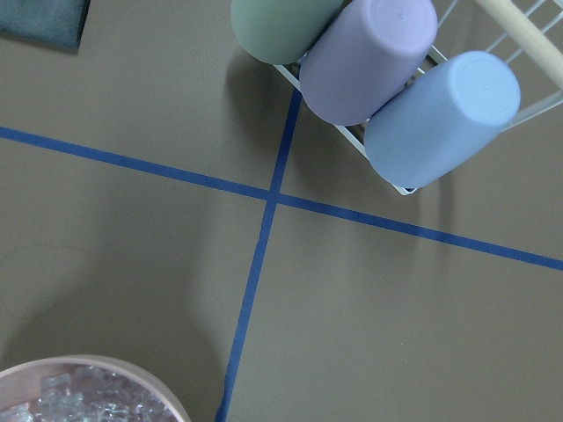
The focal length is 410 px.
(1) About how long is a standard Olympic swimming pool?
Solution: A standard Olympic swimming pool is 50 metres long.
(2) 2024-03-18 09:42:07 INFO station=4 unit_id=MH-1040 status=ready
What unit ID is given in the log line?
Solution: The unit ID is MH-1040.
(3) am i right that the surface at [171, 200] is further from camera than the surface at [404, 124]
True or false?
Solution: True
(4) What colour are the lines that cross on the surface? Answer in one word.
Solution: Blue
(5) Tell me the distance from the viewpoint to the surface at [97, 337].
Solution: 37.2 centimeters
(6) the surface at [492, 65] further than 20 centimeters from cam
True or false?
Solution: True
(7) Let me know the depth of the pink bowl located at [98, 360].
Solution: 28.6 centimeters
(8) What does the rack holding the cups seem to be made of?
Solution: It seems to be made of white-coated metal wire.
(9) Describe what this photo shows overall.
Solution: The photo looks down on a plain surface crossed by two strips of tape. Three pastel cups lie in a white wire rack at the top right, and part of a round container with something clear and shiny inside is at the bottom left. A piece of dark material sits in the top left corner.
